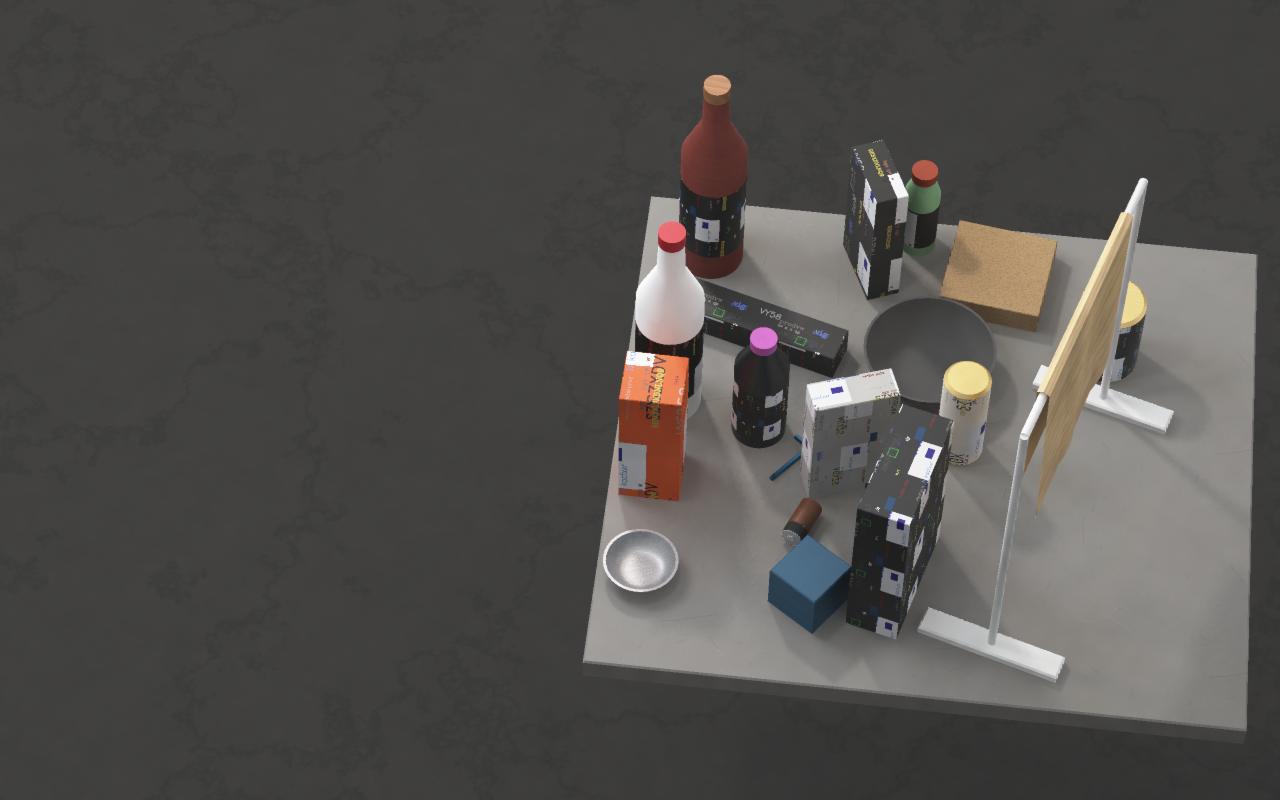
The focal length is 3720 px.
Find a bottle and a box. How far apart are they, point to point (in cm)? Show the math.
Bottle: pixel (760, 391), depth ~ 411.0 cm
Box: pixel (789, 326), depth ~ 425.4 cm
Offset in the image plane ~ 8.4 cm
Depth offset = 425.4 - 411.0 = 14.4 cm
Total distance = sqrt(offset in the image plane**2 + depth offset**2) = sqrt(8.4**2 + 14.4**2) = 16.7 cm
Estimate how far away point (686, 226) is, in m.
4.283
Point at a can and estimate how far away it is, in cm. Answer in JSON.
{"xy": [966, 409], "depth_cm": 409.4}
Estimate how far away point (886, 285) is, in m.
4.310
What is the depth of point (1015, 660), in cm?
402.1
